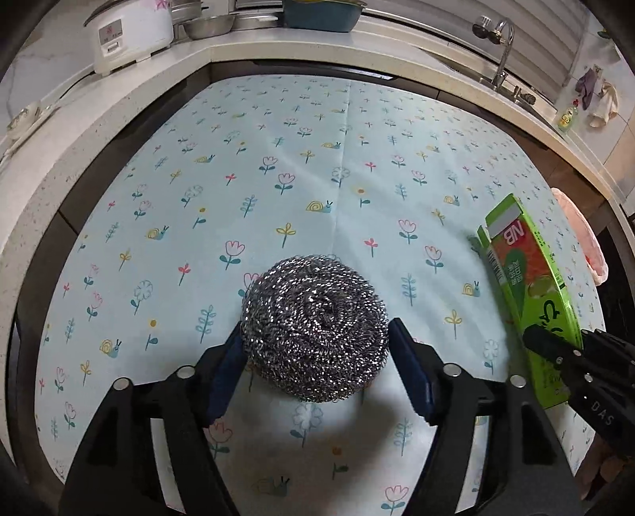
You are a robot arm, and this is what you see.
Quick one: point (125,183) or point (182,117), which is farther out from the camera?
point (182,117)

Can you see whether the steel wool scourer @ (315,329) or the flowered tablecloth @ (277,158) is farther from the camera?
the flowered tablecloth

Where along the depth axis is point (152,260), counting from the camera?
about 15.2 cm

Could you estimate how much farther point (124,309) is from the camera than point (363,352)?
about 3.4 cm

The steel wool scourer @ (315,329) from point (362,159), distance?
about 19.2 cm

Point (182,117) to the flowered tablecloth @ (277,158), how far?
about 20.3 cm

